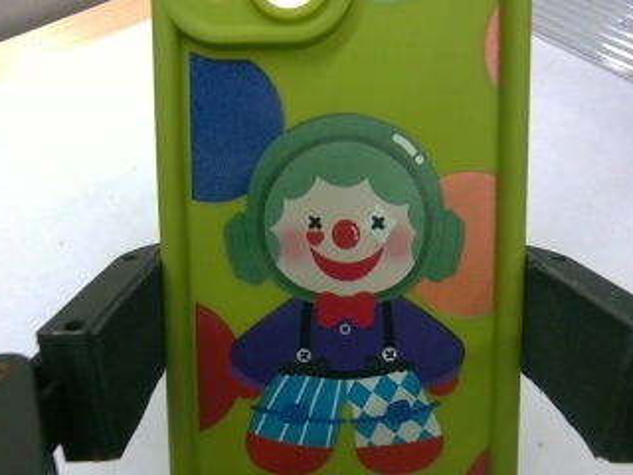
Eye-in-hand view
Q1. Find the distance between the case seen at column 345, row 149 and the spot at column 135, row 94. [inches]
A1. 9.4 inches

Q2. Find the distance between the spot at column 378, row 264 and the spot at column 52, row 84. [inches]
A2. 11.5 inches

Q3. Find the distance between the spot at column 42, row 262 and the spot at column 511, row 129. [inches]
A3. 8.2 inches

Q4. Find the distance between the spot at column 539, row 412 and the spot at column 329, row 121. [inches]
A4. 5.6 inches

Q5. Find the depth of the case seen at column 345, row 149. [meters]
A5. 0.077 meters

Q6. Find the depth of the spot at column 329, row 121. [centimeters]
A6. 7.7 centimeters

